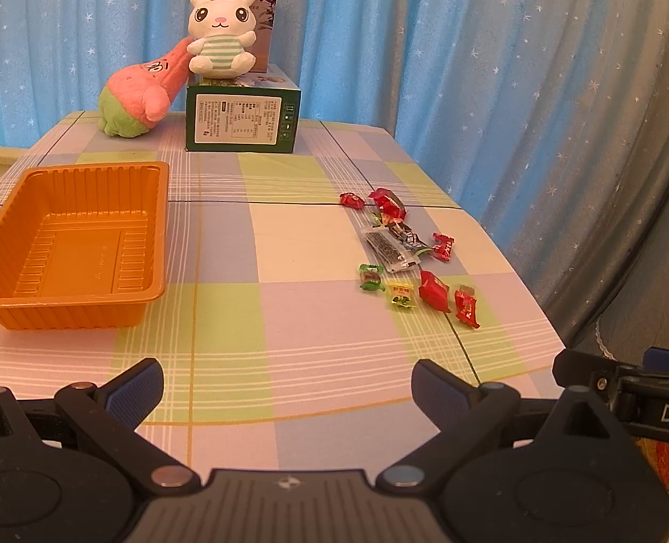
Let me know the depth of the surface at 224,227. Measure in m. Answer in a sentence.
Answer:
The camera is 0.516 m from the surface at 224,227.
How much distance separates the camera from the surface at 524,273 (m)? Answer in a sentence.
Answer:
It's 1.318 m away.
The surface at 624,230 is less than 2.2 m from camera, true?
Answer:
yes
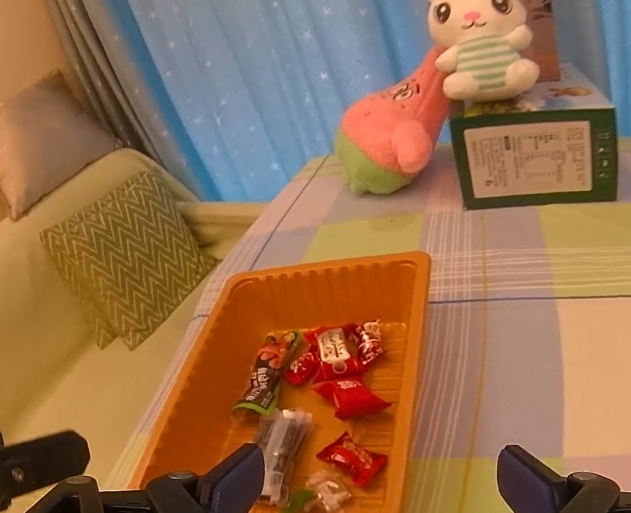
Let me know the depth of the surface at 502,241. Measure in m. Answer in a sentence.
Answer:
The camera is 0.504 m from the surface at 502,241.
How much distance separates the camera from the surface at 166,250 (m)? Answer in a sentence.
Answer:
It's 1.302 m away.
The surface at 97,37 is less than 0.68 m from camera, true?
Answer:
no
